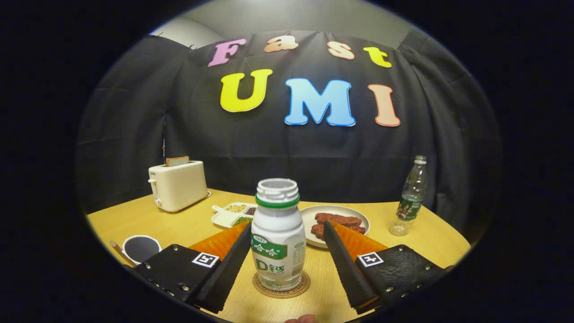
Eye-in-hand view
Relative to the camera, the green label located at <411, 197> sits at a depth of 9 inches.
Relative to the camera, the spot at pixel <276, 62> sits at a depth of 25 inches.
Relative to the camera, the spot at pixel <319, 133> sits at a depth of 26 inches.
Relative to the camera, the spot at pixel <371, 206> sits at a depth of 18 inches.
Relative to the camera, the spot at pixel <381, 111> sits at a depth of 23 inches.
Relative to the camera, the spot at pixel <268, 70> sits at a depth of 26 inches.
